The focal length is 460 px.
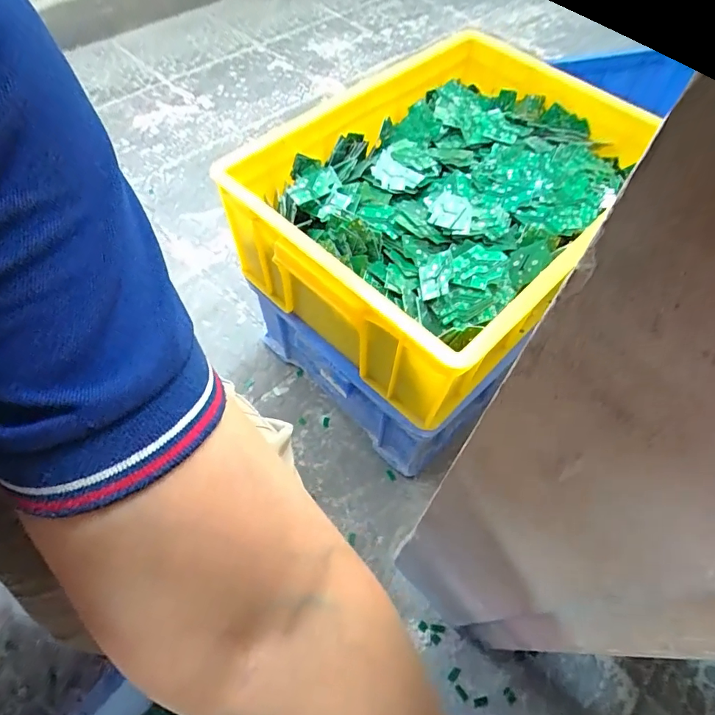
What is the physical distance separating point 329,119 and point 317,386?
374mm

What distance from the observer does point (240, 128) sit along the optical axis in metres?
1.153

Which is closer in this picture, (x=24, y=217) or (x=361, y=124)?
(x=24, y=217)

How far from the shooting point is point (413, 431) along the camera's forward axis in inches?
20.53

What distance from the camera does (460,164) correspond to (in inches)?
22.12

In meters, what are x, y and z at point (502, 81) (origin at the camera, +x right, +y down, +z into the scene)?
(0.219, -0.417, 0.699)

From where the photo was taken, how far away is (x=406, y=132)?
60.7cm

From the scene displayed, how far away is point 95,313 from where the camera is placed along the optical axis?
142 millimetres

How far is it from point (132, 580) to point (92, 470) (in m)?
0.038

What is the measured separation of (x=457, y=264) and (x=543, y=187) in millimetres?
166

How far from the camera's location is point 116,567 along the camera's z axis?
0.145m

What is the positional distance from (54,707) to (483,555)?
529mm

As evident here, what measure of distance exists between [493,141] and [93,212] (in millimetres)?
572

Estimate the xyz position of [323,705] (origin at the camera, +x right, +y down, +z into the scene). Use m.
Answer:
(-0.013, 0.131, 0.175)

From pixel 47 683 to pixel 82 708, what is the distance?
0.214 metres

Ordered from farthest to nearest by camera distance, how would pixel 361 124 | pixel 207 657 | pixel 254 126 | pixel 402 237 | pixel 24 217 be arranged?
pixel 254 126 → pixel 361 124 → pixel 402 237 → pixel 207 657 → pixel 24 217

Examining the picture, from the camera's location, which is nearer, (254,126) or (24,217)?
(24,217)

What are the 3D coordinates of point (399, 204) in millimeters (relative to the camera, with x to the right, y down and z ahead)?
(48, -175, 530)

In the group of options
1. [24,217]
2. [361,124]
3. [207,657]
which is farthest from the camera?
[361,124]

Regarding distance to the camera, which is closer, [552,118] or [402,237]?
[402,237]

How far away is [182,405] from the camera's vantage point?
15.4cm

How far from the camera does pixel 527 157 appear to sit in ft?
1.883

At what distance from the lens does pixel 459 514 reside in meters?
0.304
